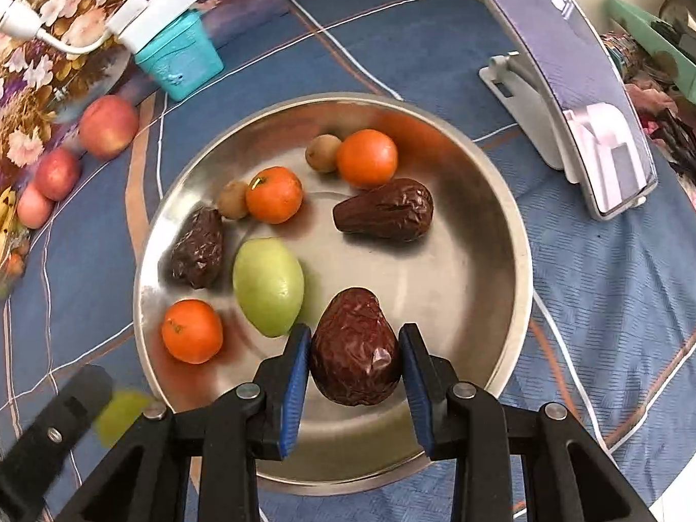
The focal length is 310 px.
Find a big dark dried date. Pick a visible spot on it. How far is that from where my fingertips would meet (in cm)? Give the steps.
Where the fingertips would meet: pixel (354, 338), depth ≈ 12.9 cm
Big dark dried date: pixel (356, 353), depth ≈ 10.1 cm
Ahead = object depth - fingertip depth = 10.1 - 12.9 = -2.8 cm
Right of the fingertips ≈ 0.0 cm
Down from the fingertips ≈ -0.2 cm
Straight-line distance = √(ahead² + right² + down²) = √((-2.8)² + 0.0² + (-0.2)²) = 2.8 cm
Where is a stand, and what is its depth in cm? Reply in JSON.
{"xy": [531, 115], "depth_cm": 18.4}
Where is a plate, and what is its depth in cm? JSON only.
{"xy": [481, 259], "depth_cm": 15.5}
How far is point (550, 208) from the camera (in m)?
0.164
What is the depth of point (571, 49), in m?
0.126
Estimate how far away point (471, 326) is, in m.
0.147
